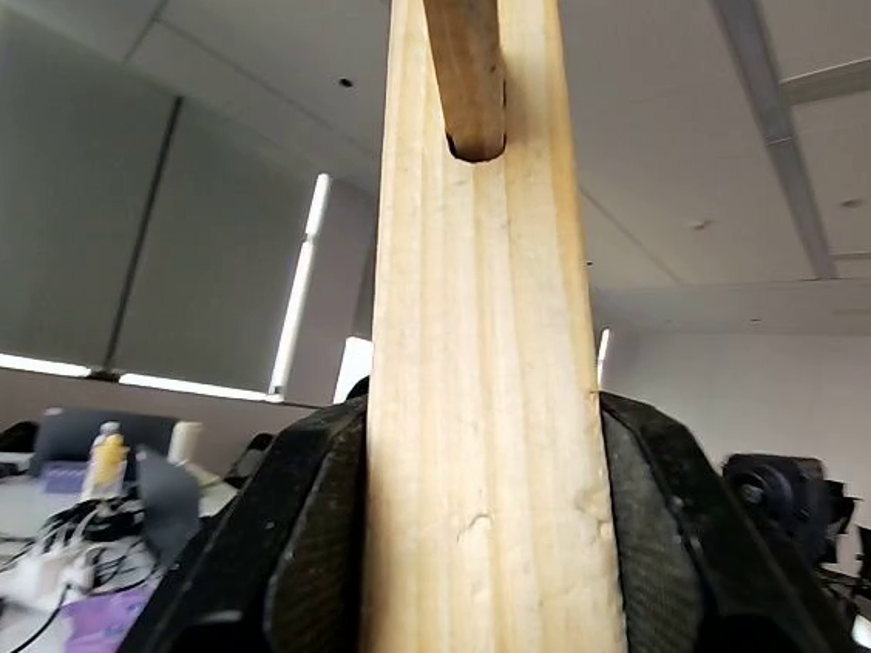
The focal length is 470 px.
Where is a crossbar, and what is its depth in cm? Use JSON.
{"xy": [470, 60], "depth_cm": 7.7}
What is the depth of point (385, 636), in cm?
6.9
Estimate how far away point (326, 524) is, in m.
0.064
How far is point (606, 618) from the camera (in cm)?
6.9
